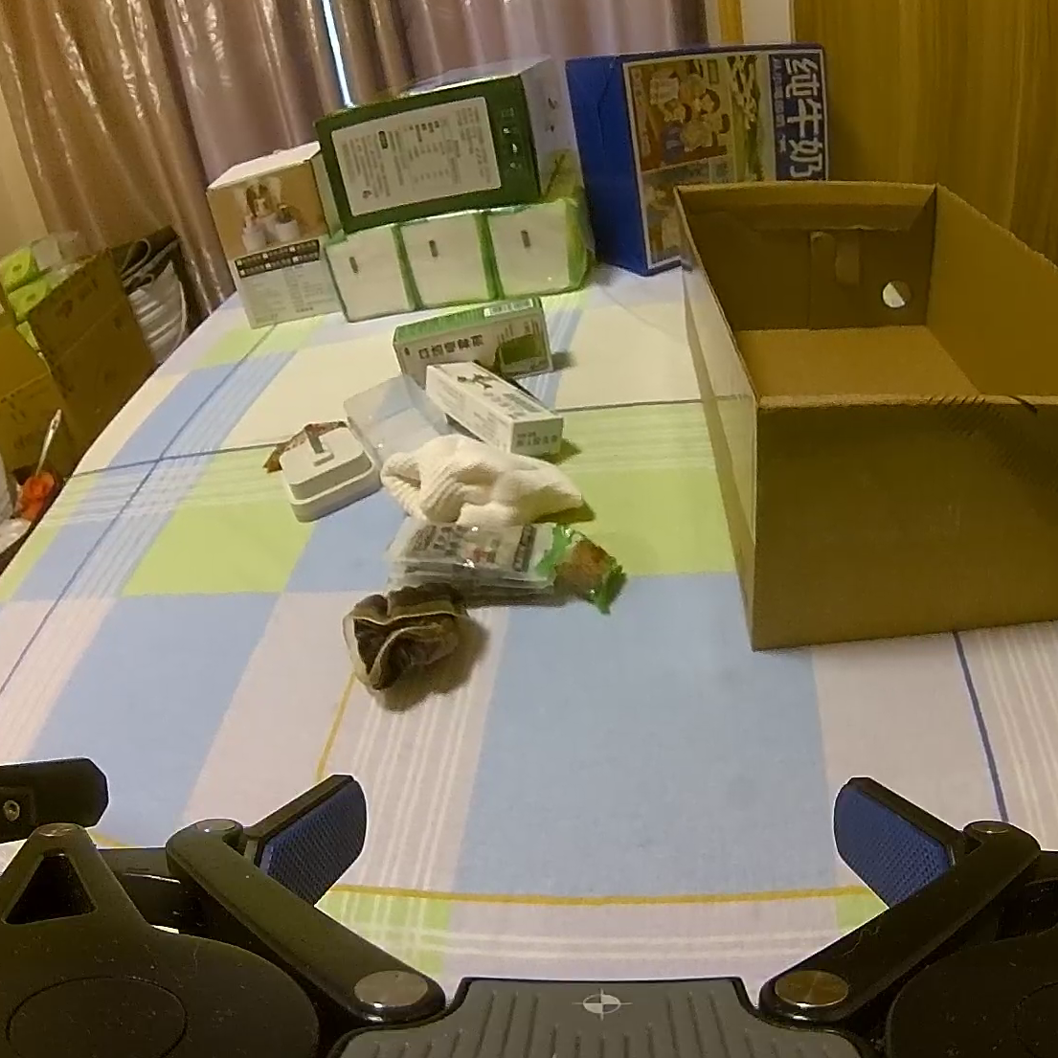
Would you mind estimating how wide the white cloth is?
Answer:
1.8 inches.
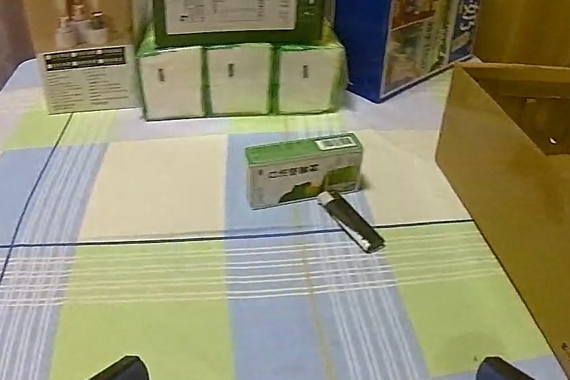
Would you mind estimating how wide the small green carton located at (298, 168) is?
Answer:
2.4 inches.
